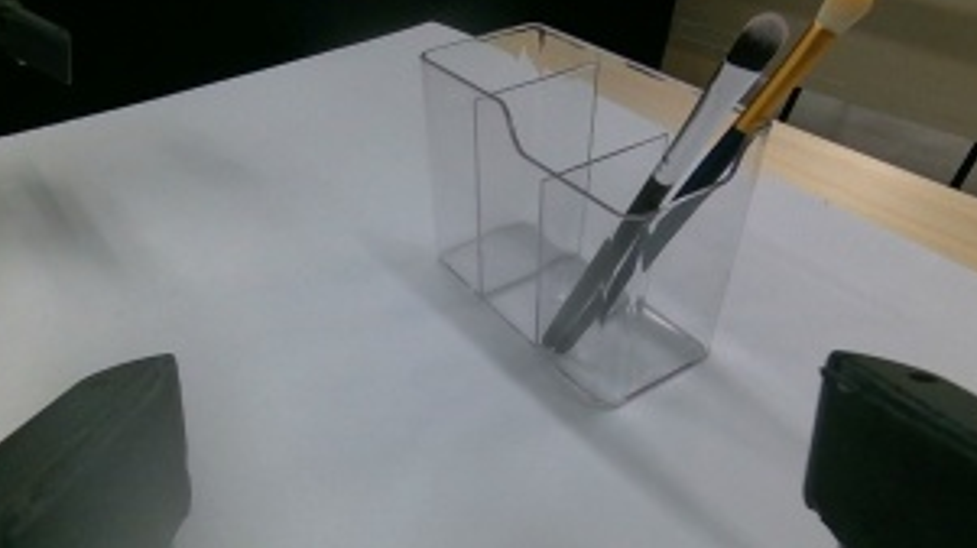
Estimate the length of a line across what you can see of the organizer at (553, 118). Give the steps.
Physical size ≈ 13.0 cm
Edge pixels: (432, 176), (732, 260)
Apparent size = √((732 − 432)² + (260 − 176)²) = 312 px
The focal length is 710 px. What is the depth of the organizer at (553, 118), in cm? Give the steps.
Depth = focal length × physical size / apparent size = 710 × 13.0 / 312 = 29.6 cm
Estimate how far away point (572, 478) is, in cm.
24.3
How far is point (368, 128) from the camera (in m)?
0.465
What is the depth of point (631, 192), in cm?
26.3
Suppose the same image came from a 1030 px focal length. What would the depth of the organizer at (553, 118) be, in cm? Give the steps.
Depth = focal length × physical size / apparent size = 1030 × 13.0 / 312 = 42.9 cm
